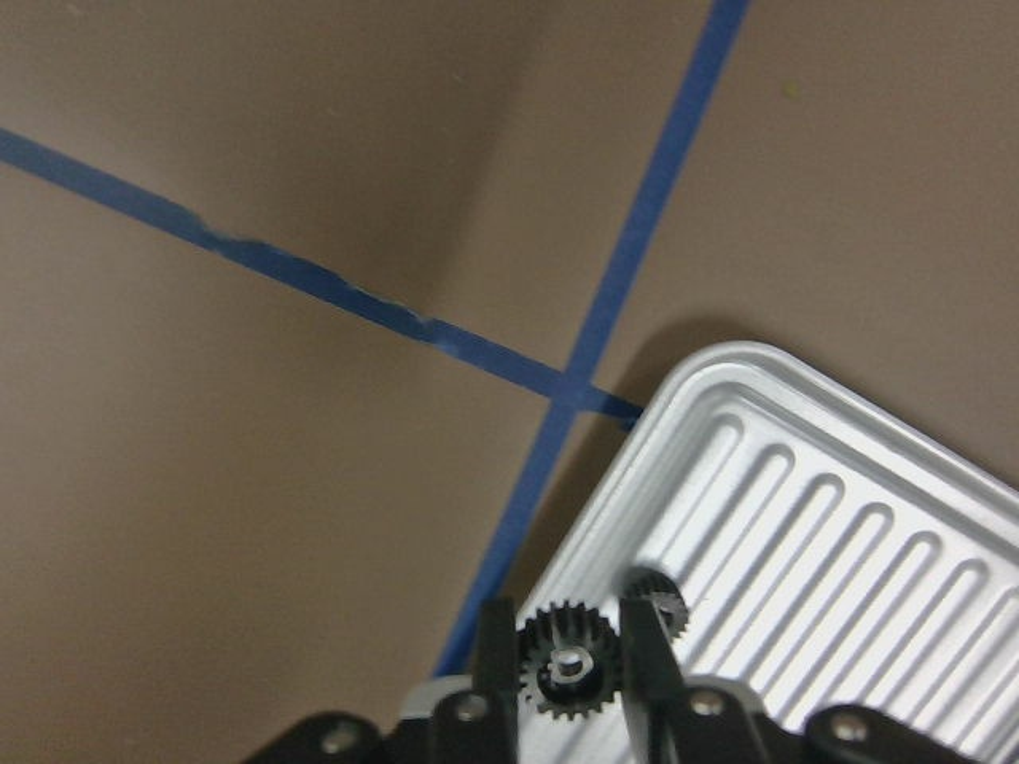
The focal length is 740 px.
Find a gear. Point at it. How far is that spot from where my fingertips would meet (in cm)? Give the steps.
Where the fingertips would meet: pixel (567, 648), depth ~ 16.0 cm
Gear: pixel (570, 664), depth ~ 14.9 cm
Forward = object depth - fingertip depth = 14.9 - 16.0 = -1.1 cm
Right of the fingertips ~ 0.0 cm
Down from the fingertips ~ -0.1 cm
Total distance = sqrt(forward**2 + right**2 + down**2) = sqrt((-1.1)**2 + 0.0**2 + (-0.1)**2) = 1.1 cm
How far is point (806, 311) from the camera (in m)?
0.24
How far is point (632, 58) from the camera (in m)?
0.23
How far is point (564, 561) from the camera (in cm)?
25.5
